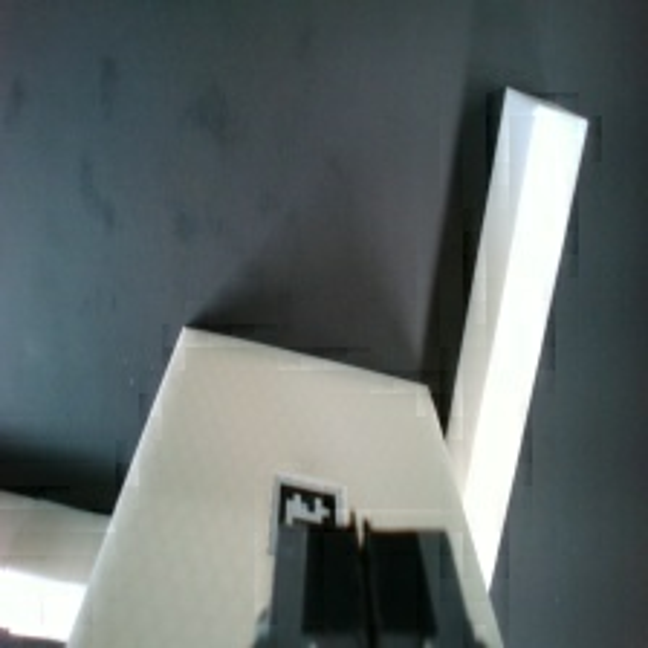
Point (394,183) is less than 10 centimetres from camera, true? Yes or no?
no

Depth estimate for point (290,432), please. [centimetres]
around 17.8 centimetres

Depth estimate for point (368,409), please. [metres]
around 0.199 metres

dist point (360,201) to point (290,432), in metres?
around 0.068 metres

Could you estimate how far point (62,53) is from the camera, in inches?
around 7.4 inches

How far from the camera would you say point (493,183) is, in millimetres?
around 203 millimetres

